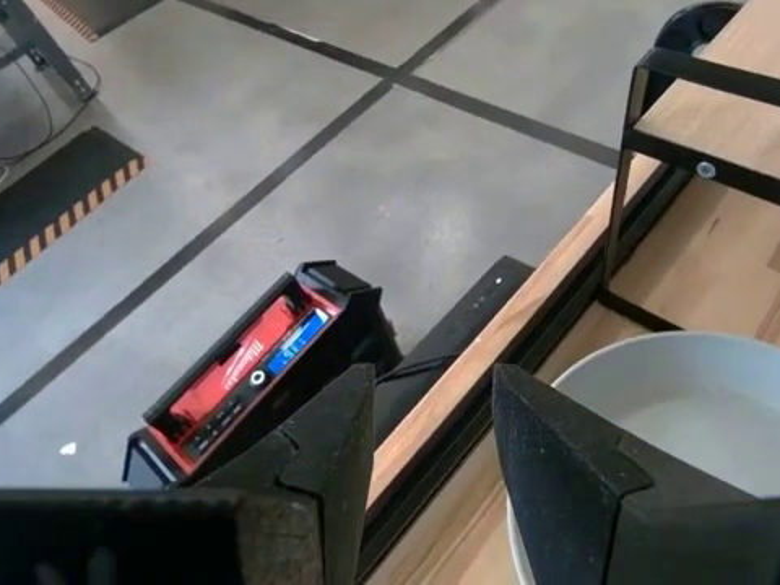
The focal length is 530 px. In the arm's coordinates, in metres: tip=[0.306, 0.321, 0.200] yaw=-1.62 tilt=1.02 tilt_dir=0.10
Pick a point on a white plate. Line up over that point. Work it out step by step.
White plate: at (723, 398)
Going straight down, the gripper lands at: (510, 572)
Offset right in the picture ≈ 0.128 m
Offset up in the picture ≈ 0.079 m
Picture right, in the arm's axes = (cos(yaw), sin(yaw)) = (cos(-1.62), sin(-1.62)) = (-0.049, -0.999)
Picture up, in the arm's axes = (-sin(yaw), cos(yaw)) = (0.999, -0.049)
Move = offset right × picture right + offset up × picture up = 0.128 × (-0.049, -0.999) + 0.079 × (0.999, -0.049) = (0.073, -0.132) m
New position = tip + move = (0.306, 0.321) + (0.073, -0.132) = (0.379, 0.189) m
Length of the move = √(0.073² + (-0.132)²) = 0.151 m
Already lined up (within 0.02 m)? 0.151 ≥ 0.02, so no
